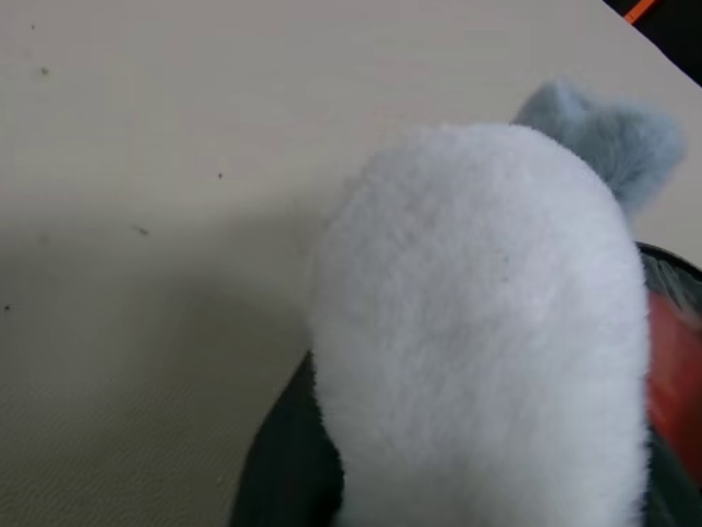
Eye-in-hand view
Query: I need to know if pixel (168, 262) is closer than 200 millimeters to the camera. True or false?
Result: True
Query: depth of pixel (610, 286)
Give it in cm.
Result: I'd estimate 6.1 centimeters.
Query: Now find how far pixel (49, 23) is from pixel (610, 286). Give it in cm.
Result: My estimate is 15.9 centimeters.
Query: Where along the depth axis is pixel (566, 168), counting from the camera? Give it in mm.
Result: Roughly 67 millimeters from the viewpoint.
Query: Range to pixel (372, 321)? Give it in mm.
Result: Estimated at 62 millimeters.
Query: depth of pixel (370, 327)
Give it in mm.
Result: 62 millimeters.
